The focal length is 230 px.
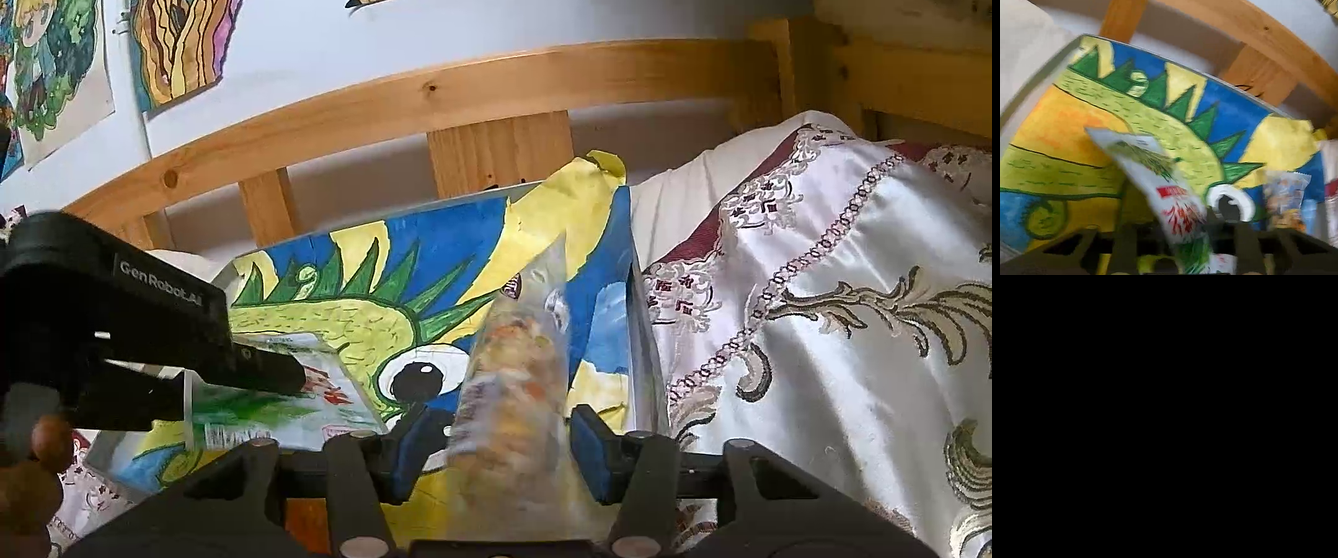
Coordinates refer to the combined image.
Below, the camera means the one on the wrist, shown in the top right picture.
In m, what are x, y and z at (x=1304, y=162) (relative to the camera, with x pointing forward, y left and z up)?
(0.258, -0.178, -0.030)

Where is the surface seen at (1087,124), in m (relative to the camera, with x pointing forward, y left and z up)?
(0.218, 0.083, 0.014)

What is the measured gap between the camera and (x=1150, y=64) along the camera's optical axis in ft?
0.88

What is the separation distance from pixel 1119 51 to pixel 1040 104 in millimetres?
115

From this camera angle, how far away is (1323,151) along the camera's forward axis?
0.28m

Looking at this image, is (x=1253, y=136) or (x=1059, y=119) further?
(x=1253, y=136)

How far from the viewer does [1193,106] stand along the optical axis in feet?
0.88

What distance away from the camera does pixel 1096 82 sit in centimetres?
25.0

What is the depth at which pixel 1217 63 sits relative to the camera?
31.4 cm

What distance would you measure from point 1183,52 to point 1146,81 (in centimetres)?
8.2

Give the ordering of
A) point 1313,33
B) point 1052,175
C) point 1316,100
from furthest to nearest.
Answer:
point 1316,100 → point 1313,33 → point 1052,175

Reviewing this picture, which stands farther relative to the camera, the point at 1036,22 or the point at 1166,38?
the point at 1166,38

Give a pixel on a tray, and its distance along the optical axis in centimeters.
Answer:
(1017,105), 18.1 centimeters

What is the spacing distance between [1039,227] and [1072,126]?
0.341 feet

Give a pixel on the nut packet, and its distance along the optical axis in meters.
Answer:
[1285, 199], 0.201 meters

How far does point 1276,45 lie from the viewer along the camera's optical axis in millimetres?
273

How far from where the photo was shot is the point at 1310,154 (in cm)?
25.9

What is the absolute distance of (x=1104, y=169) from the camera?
0.646 ft

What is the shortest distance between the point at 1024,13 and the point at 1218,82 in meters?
0.27
